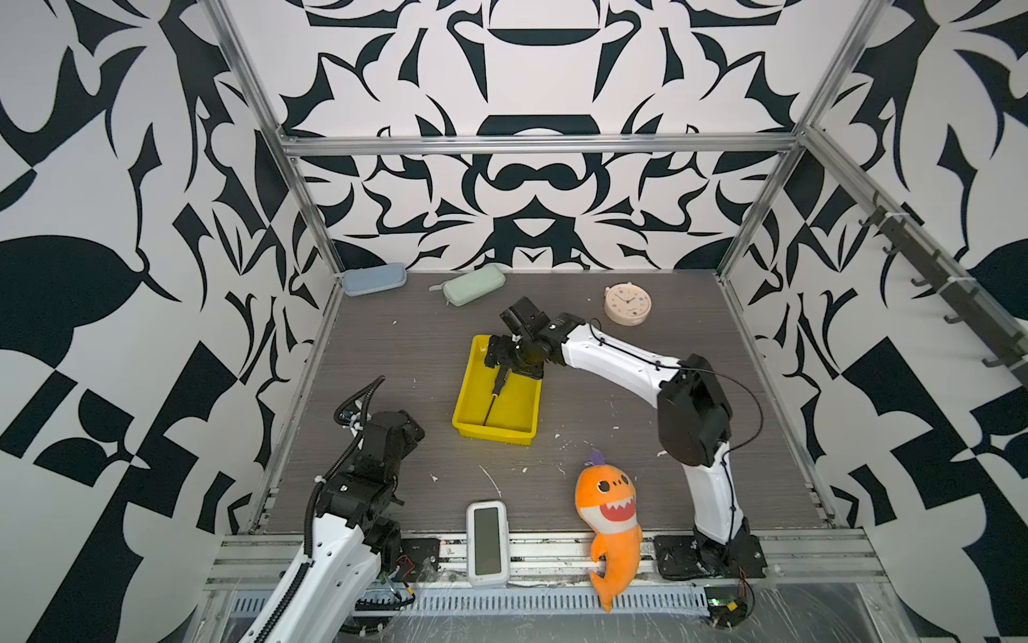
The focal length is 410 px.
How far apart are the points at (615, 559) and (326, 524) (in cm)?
48.8
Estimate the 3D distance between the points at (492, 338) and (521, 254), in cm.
46.1
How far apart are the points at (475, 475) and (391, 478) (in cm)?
26.0
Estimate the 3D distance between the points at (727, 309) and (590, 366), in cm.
74.3
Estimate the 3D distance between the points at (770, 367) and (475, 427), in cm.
80.5
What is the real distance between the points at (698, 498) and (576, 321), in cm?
32.8
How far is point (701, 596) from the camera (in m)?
0.72
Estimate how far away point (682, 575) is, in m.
0.73
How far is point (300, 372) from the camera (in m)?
1.07
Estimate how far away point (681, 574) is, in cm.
73.3
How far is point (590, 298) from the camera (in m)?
1.17
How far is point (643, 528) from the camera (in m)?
0.79
